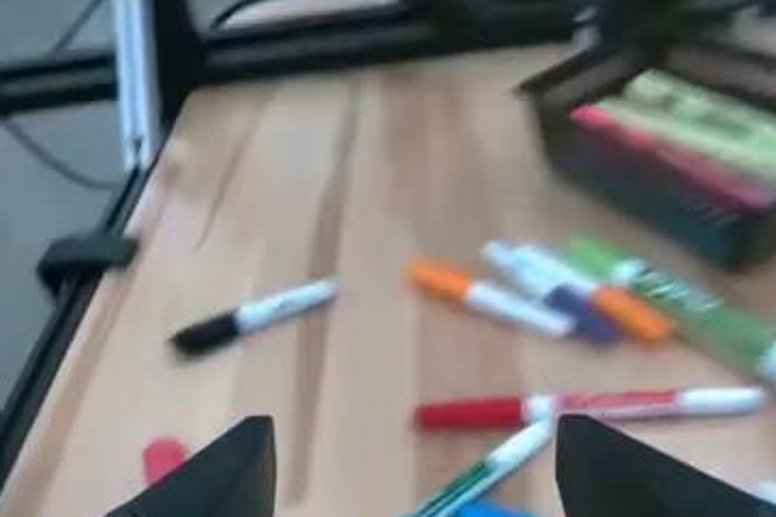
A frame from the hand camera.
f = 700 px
Input: What lateral correction lines the TCP up with the green marker near (736, 335), in m? Roughly is fine.
Output: 0.15 metres to the right
Input: Compute the lateral displacement of the orange marker near (650, 327) from the center of the fingertips. [m] Roughly is fine.
Output: 0.12 metres to the right
Input: How far does the TCP still need to travel forward to reach the level of the green marker near (736, 335), in m? Roughly is fine.
Output: 0.17 metres
Input: In the approach direction, what's the distance between the fingertips and the orange marker near (650, 327), in m? Roughly is fine.
Output: 0.18 metres
